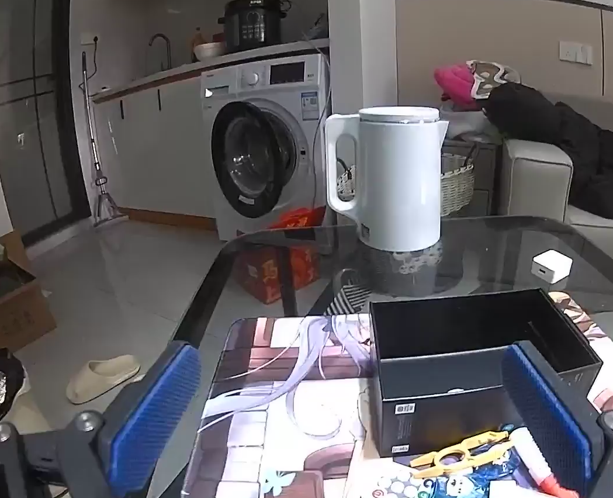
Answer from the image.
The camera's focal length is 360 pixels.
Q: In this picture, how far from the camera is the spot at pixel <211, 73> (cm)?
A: 141 centimetres
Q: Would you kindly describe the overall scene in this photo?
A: This is a home interior seen from between two blue-padded gripper fingers, looking over a dark glass table that holds a white kettle, a box and a colourful mat. Behind it are a washing machine under a counter on the left and a sofa with dark fabric on it on the right. A slipper and a cardboard box are on the tiled floor.
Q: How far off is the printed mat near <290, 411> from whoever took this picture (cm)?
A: 30 centimetres
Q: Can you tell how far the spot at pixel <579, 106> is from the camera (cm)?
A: 120 centimetres
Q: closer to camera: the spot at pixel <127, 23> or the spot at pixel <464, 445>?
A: the spot at pixel <464, 445>
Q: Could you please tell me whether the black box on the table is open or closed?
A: The black box is open at the top.
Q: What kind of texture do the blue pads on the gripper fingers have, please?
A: Fine ridges
